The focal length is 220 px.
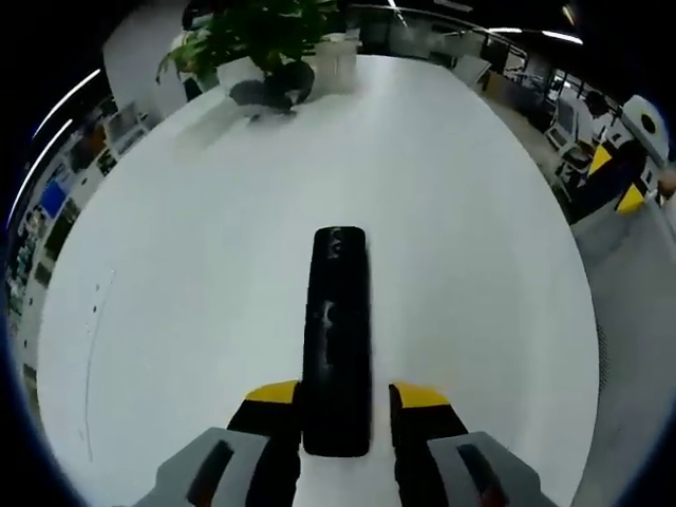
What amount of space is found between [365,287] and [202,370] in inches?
5.48

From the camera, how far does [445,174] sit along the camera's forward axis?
0.228 m

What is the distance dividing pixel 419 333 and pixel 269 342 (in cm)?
10.5

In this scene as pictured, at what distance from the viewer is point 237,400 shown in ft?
0.404

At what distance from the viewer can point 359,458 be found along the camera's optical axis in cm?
10.6

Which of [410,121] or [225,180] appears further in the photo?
[410,121]

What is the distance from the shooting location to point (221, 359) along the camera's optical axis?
0.136 meters

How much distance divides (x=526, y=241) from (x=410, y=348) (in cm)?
17.8

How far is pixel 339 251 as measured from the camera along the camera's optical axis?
14.2 centimetres

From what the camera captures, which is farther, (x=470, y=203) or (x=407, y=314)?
(x=470, y=203)

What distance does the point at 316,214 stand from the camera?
197mm

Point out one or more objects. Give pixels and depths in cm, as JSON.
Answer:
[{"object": "white desk", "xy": [191, 264], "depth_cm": 17.4}]

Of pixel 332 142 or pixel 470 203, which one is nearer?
pixel 470 203

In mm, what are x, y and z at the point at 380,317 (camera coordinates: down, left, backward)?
(33, -22, -153)

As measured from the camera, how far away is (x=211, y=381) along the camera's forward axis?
12.8 cm

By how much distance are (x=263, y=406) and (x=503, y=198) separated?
300 millimetres

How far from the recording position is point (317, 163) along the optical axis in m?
0.235

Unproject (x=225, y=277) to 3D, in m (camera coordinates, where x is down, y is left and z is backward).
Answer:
(0.006, 0.104, -0.168)
